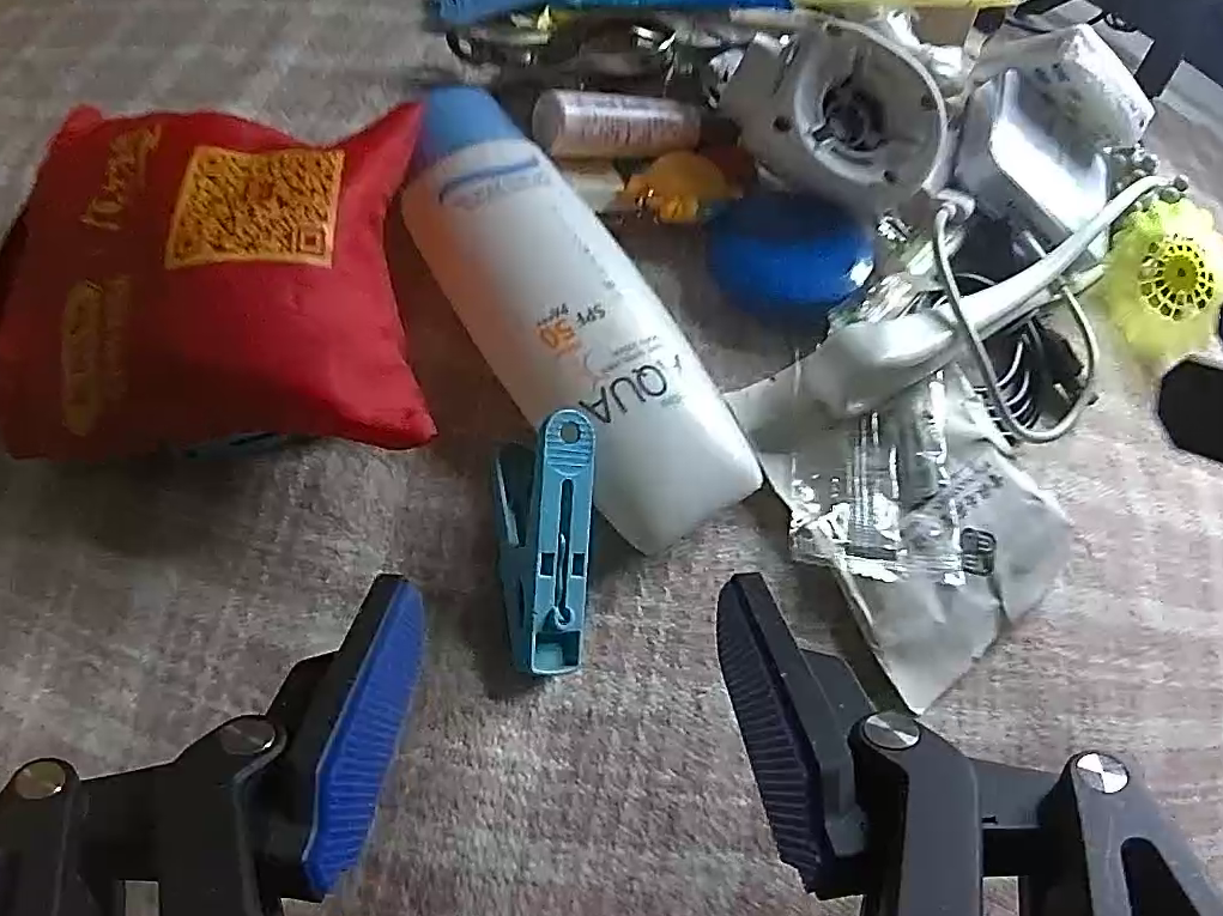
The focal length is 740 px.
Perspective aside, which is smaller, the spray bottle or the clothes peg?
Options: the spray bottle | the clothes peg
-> the clothes peg
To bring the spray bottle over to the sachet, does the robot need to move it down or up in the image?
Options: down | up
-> down
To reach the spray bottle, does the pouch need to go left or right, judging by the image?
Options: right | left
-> right
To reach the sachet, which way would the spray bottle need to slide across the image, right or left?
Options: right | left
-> right
